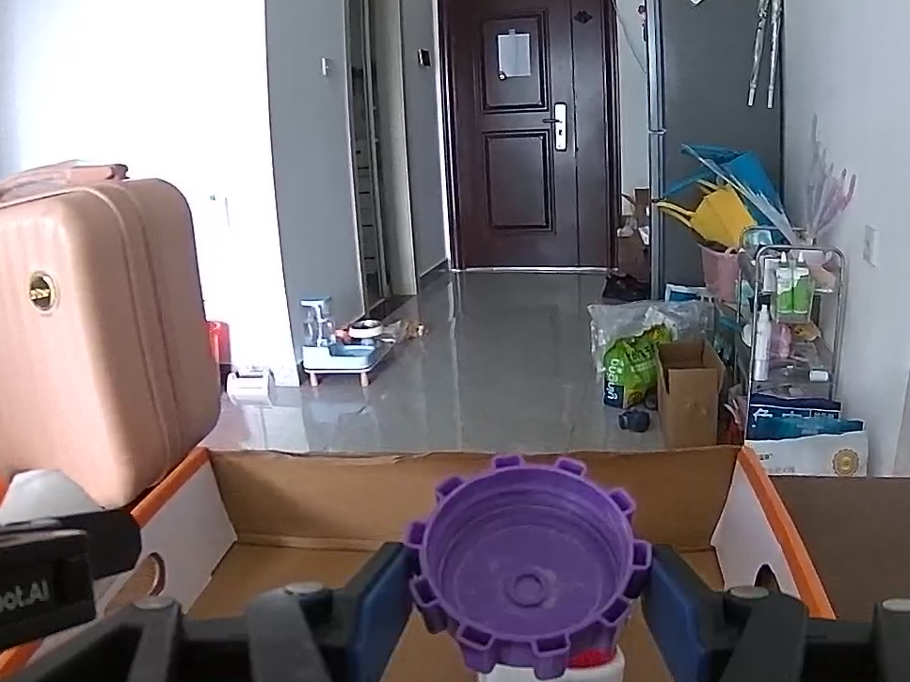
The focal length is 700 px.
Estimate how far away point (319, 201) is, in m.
2.980
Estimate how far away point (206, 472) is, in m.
0.398
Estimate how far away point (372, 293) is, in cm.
372.1
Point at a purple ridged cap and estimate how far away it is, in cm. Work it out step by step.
Position in the image: (528, 562)
Opposite edges: (421, 614), (628, 522)
Size in the image = √((628 - 421)² + (614 - 522)²) = 227 px
Actual size ≈ 4.6 cm
Depth = focal length · actual size / size in the image = 700 · 4.6 / 227 = 14.2 cm
